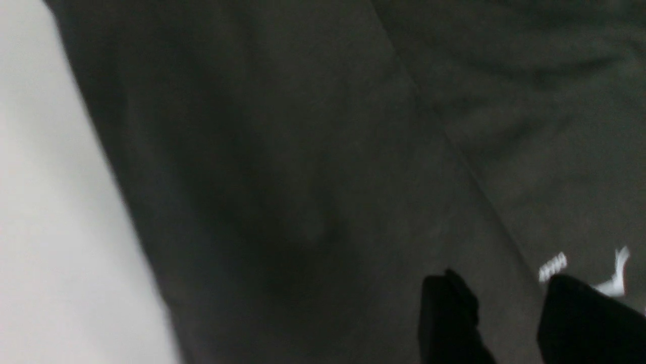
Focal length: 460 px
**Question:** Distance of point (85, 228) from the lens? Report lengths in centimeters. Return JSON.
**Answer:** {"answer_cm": 23.0}

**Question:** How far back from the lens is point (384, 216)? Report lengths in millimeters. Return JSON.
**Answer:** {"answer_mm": 234}

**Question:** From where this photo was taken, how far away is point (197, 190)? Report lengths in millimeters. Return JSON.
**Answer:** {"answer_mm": 230}

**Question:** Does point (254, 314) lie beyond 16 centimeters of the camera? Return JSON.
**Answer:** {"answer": true}

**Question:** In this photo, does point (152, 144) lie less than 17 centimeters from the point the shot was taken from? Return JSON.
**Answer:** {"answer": false}

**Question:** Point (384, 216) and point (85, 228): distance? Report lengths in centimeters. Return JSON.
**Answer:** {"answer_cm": 15.0}

